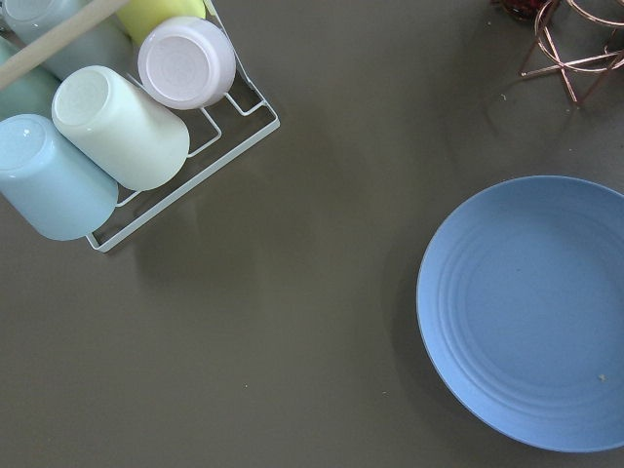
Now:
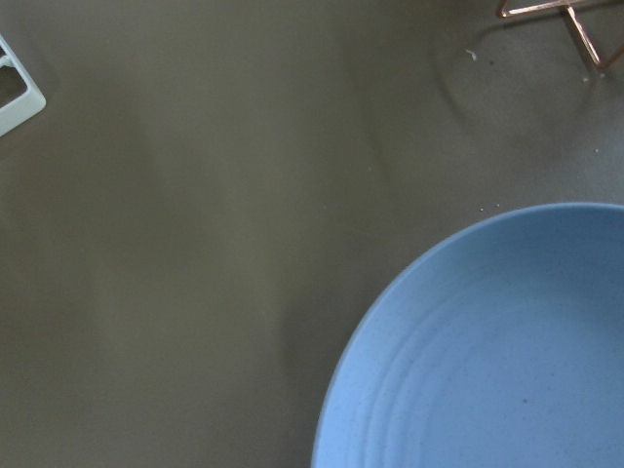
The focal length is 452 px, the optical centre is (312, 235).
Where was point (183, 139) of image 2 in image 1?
[350, 143]
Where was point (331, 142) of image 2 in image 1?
[426, 144]
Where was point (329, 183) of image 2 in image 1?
[424, 165]
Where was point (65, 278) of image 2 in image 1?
[295, 209]
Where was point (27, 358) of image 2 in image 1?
[280, 244]
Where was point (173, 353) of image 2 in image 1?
[347, 244]
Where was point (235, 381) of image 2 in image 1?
[377, 257]
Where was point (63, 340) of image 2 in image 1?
[296, 237]
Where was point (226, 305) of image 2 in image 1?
[372, 223]
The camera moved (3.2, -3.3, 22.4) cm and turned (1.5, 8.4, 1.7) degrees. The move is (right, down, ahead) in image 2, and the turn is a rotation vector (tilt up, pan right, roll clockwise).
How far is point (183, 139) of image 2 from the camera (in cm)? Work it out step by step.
Match in image 1: (350, 143)
Lens distortion: small
Corrected for the turn = (350, 143) rotated by (-1.5, -8.4, -1.7) degrees = (281, 155)
Disparity in x = 281 - 183 = 98 px
Pixels from centre = 281 - 312 = -31 px
Depth = (focal length * move right - pixels from centre * move ahead) / disparity = (452 * 3.2 - (-31) * 22.4) / 98 = (1446.4 - (-694.4)) / 98 = 2140.8 / 98 = 21.8 cm
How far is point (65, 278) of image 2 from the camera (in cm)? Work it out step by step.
Match in image 1: (295, 209)
Lens distortion: small
Corrected for the turn = (295, 209) rotated by (-1.5, -8.4, -1.7) degrees = (227, 222)
Disparity in x = 227 - 65 = 162 px
Pixels from centre = 227 - 312 = -85 px
Depth = (focal length * move right - pixels from centre * move ahead) / disparity = (452 * 3.2 - (-85) * 22.4) / 162 = (1446.4 - (-1904)) / 162 = 3350.4 / 162 = 20.7 cm
